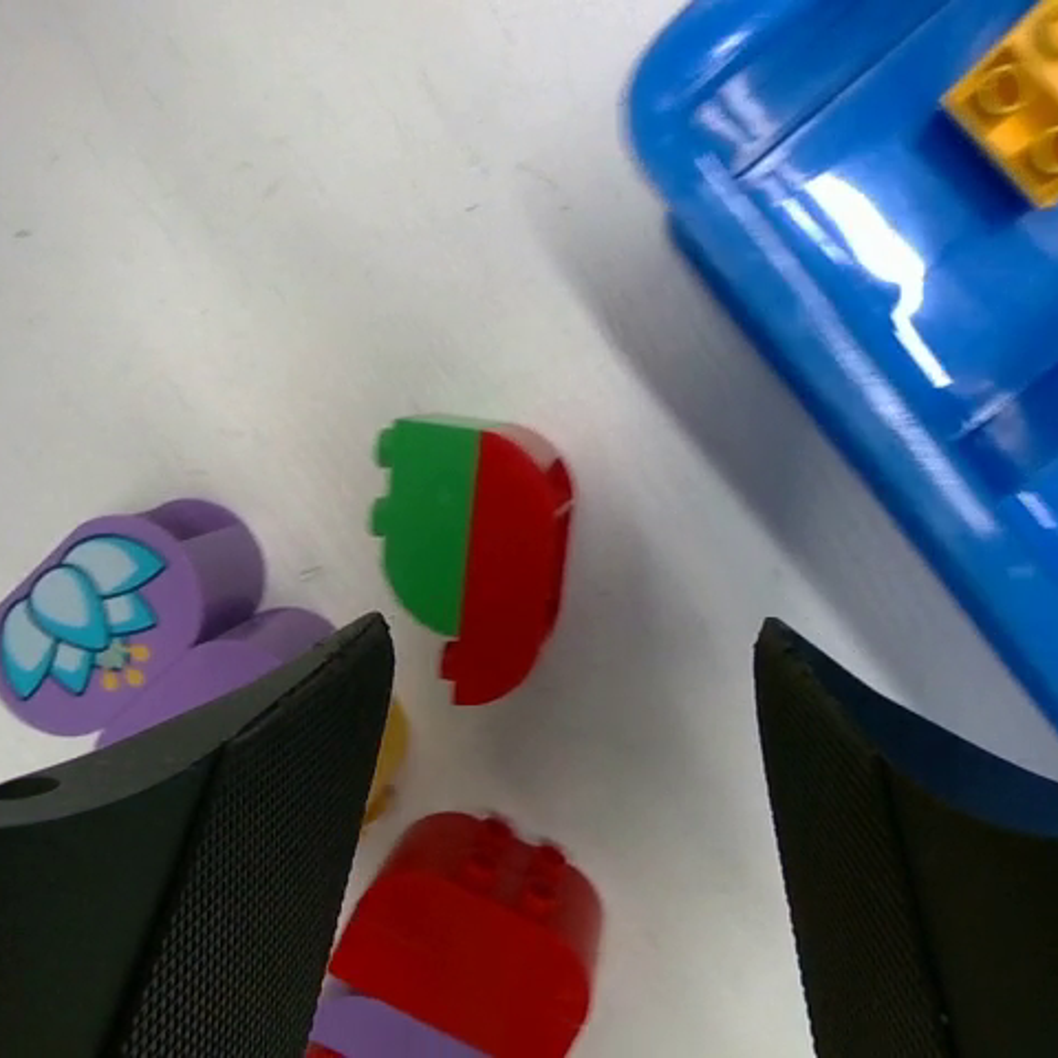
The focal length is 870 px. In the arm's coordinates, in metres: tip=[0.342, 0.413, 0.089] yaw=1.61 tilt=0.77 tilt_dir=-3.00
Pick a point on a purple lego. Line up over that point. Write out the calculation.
Purple lego: pixel (353, 1026)
Going straight down, the gripper lands at: (609, 571)
Error right in the picture ≈ -0.062 m
Error up in the picture ≈ -0.114 m
Picture right, in the arm's axes = (cos(yaw), sin(yaw)) = (cos(1.61), sin(1.61)) = (-0.039, 0.999)
Picture up, in the arm's axes = (-sin(yaw), cos(yaw)) = (-0.999, -0.039)
Move = error right × picture right + error up × picture up = -0.062 × (-0.039, 0.999) + (-0.114) × (-0.999, -0.039) = (0.116, -0.057) m
New position = tip + move = (0.342, 0.413) + (0.116, -0.057) = (0.458, 0.356) m
Length of the move = √(0.116² + (-0.057)²) = 0.129 m
Already lined up (within 0.02 m)? 0.129 ≥ 0.02, so no
